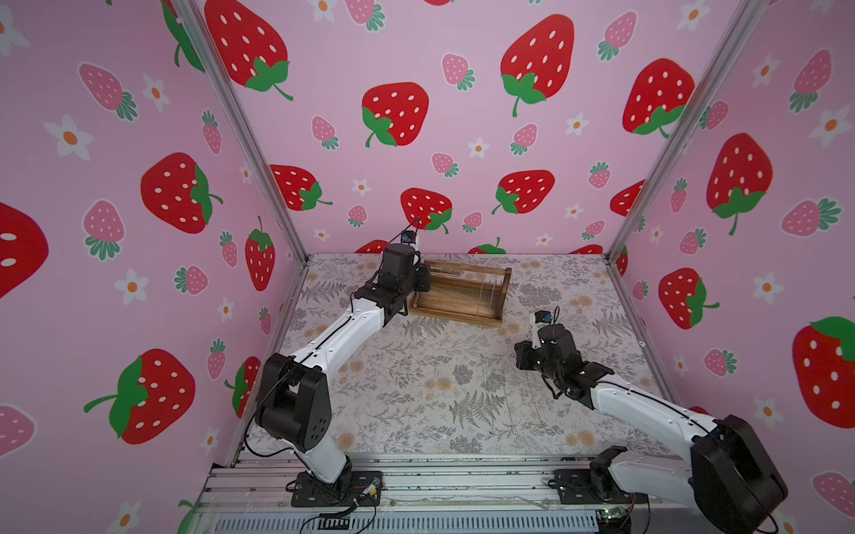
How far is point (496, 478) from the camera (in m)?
0.780
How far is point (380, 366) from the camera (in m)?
0.954
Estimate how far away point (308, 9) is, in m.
0.715
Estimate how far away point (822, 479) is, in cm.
58.2
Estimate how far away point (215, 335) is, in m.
0.803
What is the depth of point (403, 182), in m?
1.045
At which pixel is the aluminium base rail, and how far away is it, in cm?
(424, 495), 75.3 cm
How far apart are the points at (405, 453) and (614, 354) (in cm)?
67.3
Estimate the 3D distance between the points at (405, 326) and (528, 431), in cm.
46.8
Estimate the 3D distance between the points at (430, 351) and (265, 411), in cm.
56.2
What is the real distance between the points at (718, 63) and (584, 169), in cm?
36.1
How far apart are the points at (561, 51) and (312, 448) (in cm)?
97.8
